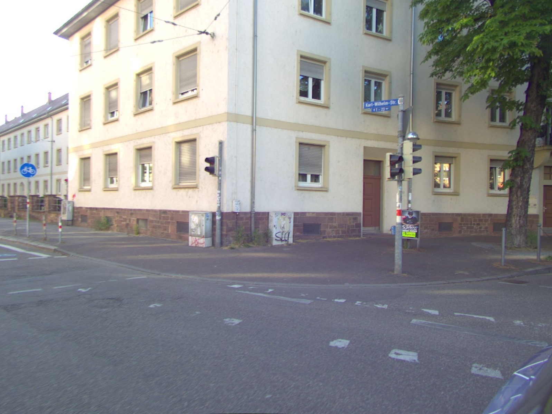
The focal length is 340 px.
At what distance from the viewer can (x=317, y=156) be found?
12.9m

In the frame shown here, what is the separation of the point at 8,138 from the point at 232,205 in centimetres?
4806

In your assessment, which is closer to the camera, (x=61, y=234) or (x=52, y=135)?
(x=61, y=234)

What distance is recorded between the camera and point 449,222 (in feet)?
51.1

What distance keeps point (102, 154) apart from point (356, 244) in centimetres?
1200

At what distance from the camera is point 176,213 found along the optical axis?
39.7 ft

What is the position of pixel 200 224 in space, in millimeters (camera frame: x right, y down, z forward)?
(-2413, 540, 10815)

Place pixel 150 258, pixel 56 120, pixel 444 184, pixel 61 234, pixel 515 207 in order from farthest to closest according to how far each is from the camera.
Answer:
1. pixel 56 120
2. pixel 444 184
3. pixel 61 234
4. pixel 515 207
5. pixel 150 258

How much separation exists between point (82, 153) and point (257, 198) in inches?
430

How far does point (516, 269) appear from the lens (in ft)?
29.4

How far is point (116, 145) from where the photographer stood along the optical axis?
1473cm

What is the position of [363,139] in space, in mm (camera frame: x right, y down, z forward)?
(3402, -2545, 13696)

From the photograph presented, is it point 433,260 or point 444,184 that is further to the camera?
point 444,184

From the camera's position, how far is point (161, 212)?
12.6 metres

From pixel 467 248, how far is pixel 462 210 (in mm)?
5012

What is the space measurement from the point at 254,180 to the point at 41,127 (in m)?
36.5

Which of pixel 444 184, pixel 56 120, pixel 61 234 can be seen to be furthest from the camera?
pixel 56 120

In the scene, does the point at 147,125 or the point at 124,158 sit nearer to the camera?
the point at 147,125

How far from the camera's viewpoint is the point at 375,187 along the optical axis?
1495 cm

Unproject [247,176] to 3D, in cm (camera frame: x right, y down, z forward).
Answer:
(-93, -96, 1114)

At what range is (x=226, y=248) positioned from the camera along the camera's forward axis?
10410mm

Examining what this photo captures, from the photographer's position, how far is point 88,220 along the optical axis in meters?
16.3

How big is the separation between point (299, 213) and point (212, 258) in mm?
4171
